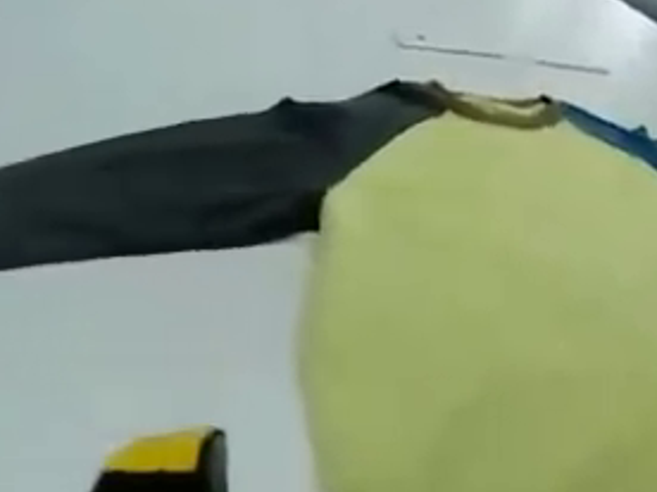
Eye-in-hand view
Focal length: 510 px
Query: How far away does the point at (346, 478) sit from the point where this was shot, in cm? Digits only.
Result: 18.5
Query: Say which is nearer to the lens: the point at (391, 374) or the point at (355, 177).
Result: point at (391, 374)
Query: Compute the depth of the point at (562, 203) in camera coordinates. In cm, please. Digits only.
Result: 32.1
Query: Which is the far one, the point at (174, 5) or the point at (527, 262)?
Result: point at (174, 5)
